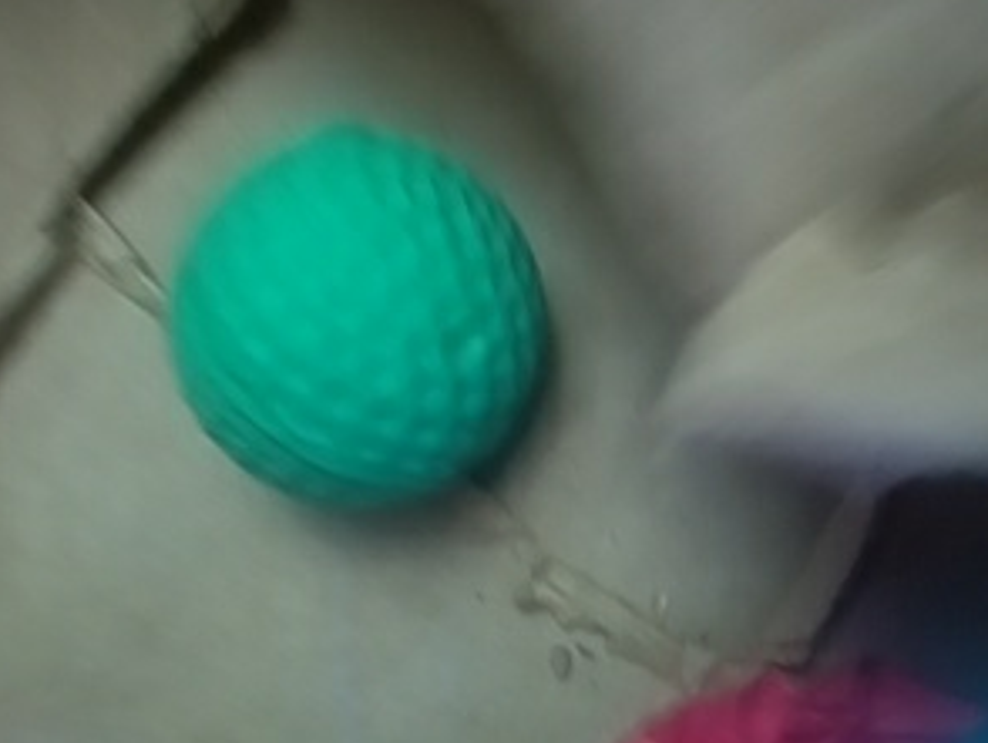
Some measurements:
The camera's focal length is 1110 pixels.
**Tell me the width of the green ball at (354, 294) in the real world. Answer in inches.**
~1.5 inches

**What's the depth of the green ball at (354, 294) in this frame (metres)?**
~0.105 metres

